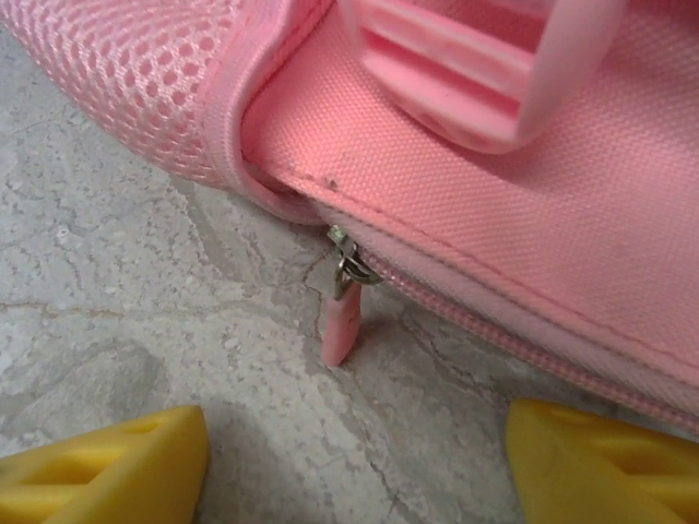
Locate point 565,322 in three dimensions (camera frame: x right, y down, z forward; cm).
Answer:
(3.0, 0.9, 6.0)

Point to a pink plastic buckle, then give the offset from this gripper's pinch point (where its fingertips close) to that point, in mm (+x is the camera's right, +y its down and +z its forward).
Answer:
[481, 66], offset (15, -59, -42)

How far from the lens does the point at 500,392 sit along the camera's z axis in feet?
0.338

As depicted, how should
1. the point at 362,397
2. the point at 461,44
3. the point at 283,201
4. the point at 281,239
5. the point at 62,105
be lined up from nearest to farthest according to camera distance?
1. the point at 461,44
2. the point at 283,201
3. the point at 362,397
4. the point at 281,239
5. the point at 62,105

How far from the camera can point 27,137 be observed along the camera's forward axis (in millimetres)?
146

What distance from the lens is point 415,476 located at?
9.4cm

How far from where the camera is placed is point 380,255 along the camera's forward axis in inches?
2.68

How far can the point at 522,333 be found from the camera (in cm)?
6.4

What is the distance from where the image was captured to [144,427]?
0.266 feet

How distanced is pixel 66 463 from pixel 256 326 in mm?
50

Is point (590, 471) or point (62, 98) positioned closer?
point (590, 471)

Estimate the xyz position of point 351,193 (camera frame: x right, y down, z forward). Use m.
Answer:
(0.000, -0.011, 0.067)

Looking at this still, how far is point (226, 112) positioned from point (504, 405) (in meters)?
0.088

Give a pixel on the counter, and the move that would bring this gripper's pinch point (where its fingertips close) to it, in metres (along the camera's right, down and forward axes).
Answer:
(109, 273), offset (-0.069, -0.032, 0.026)

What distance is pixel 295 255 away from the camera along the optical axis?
122 mm

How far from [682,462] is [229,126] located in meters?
0.085

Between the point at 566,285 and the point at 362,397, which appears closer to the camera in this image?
the point at 566,285

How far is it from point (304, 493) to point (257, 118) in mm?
78

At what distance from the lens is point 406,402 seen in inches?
4.02
